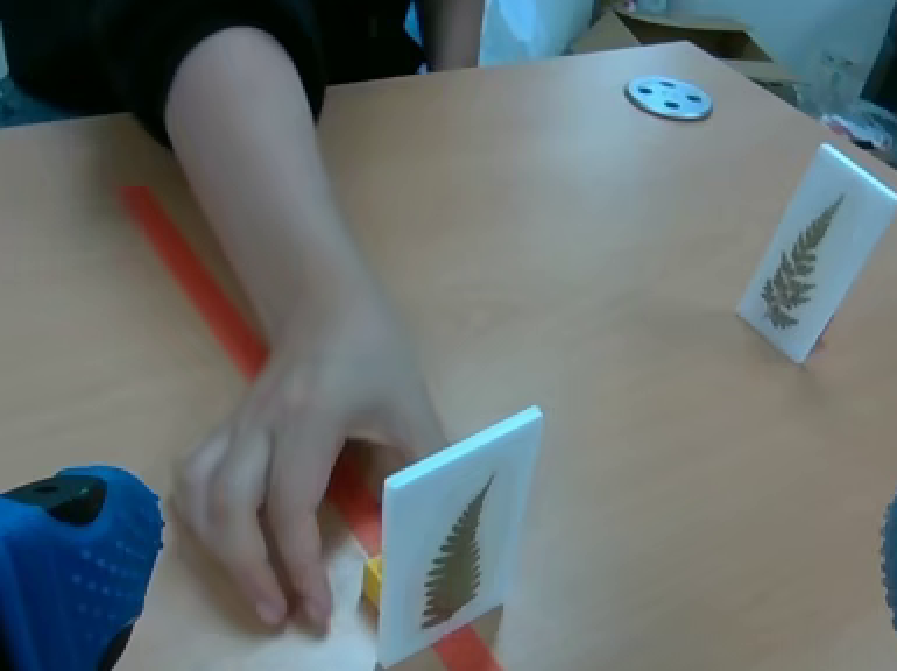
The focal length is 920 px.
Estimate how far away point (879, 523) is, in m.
0.454
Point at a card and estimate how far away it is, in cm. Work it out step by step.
Location: (839, 215)
Endpoints: (764, 334), (864, 171)
Apparent size = sqrt((864 - 764)^2 + (334 - 171)^2) = 191 px
Real size ≈ 10.5 cm
Depth = focal length * real size / apparent size = 920 * 10.5 / 191 = 50.6 cm
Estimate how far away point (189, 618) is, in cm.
36.1
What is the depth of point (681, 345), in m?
0.526
